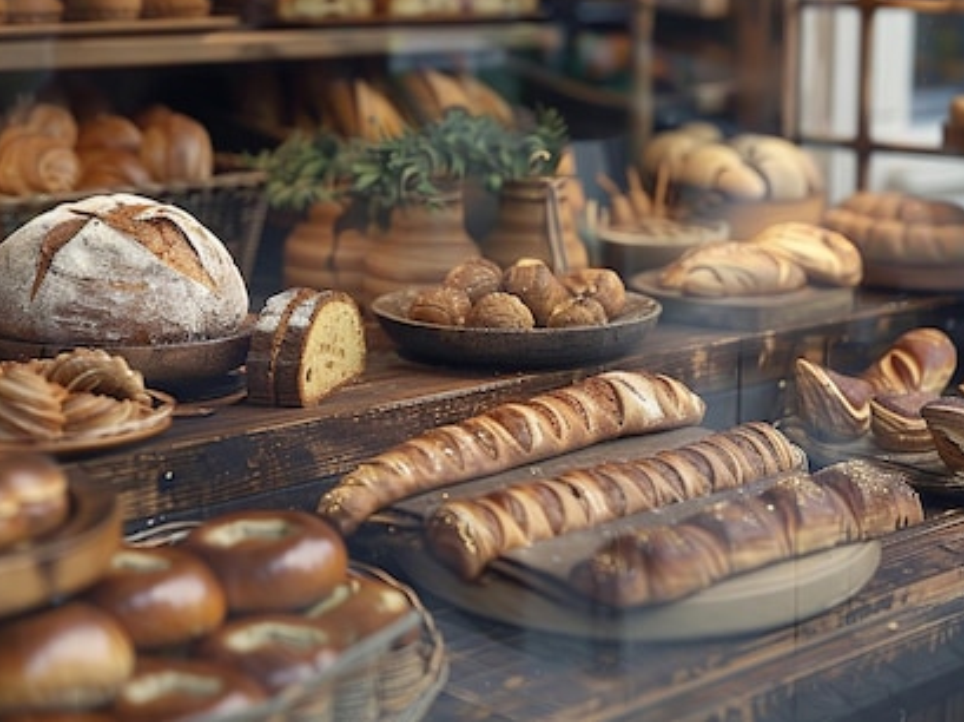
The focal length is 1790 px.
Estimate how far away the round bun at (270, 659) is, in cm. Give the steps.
Endpoints: (196, 651), (343, 645)
Actual size: about 15.3 cm
Size in pixels = sqrt((343 - 196)^2 + (651 - 645)^2) = 147 px
Distance = focal length * actual size / size in pixels = 1790 * 15.3 / 147 = 186.3 cm
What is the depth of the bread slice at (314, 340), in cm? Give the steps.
Endpoints: (248, 350), (367, 349)
Actual size: about 17.3 cm
Size in pixels = sqrt((367 - 248)^2 + (350 - 349)^2) = 119 px
Distance = focal length * actual size / size in pixels = 1790 * 17.3 / 119 = 260.2 cm
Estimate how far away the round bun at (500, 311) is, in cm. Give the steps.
Endpoints: (467, 318), (535, 320)
Actual size: about 11.0 cm
Size in pixels = sqrt((535 - 467)^2 + (320 - 318)^2) = 68 px
Distance = focal length * actual size / size in pixels = 1790 * 11.0 / 68 = 289.6 cm
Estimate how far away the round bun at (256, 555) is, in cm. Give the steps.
Endpoints: (188, 551), (344, 542)
Actual size: about 17.2 cm
Size in pixels = sqrt((344 - 188)^2 + (551 - 542)^2) = 156 px
Distance = focal length * actual size / size in pixels = 1790 * 17.2 / 156 = 197.4 cm
